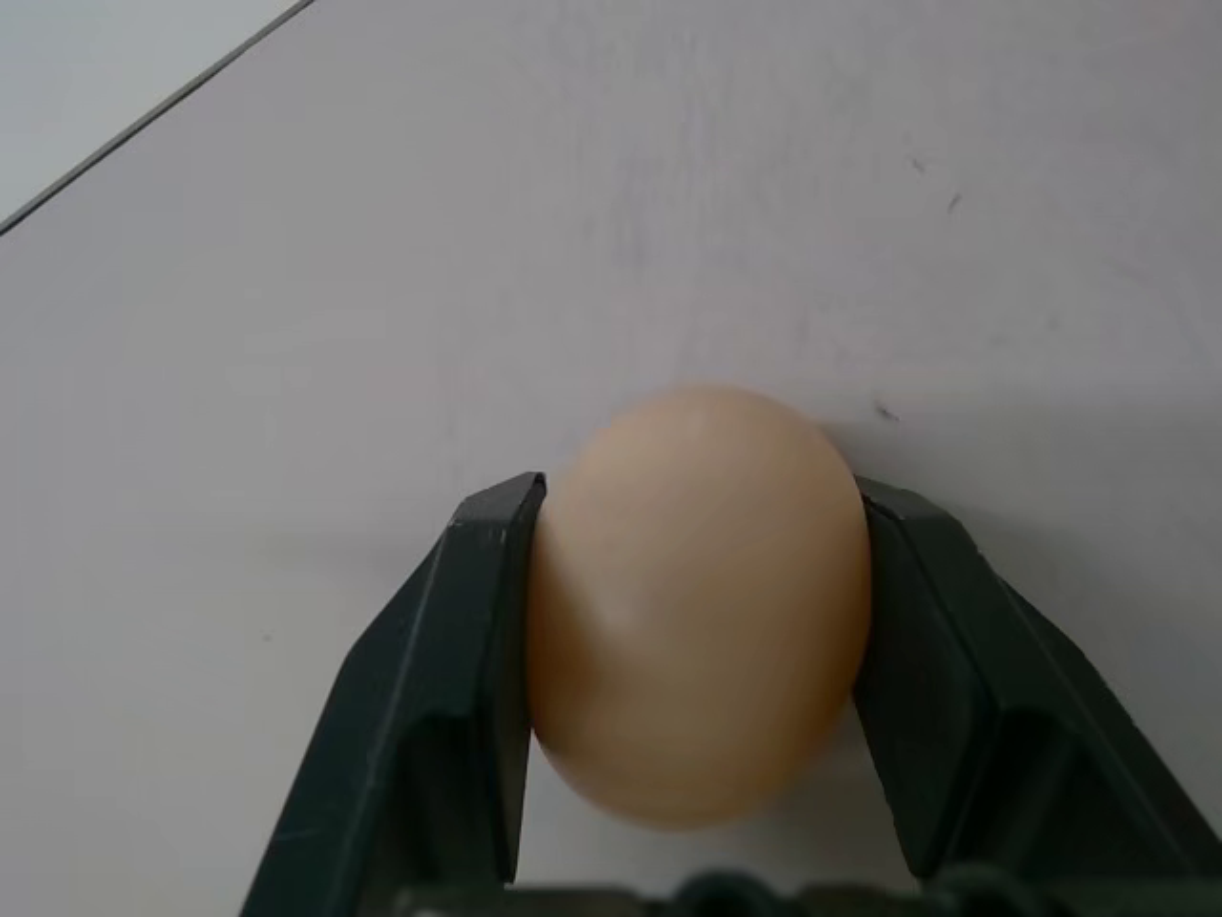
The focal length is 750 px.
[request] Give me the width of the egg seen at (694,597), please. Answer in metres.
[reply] The egg seen at (694,597) has a width of 0.036 m.
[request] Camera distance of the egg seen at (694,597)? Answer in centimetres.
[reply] The egg seen at (694,597) is at a depth of 7.3 cm.
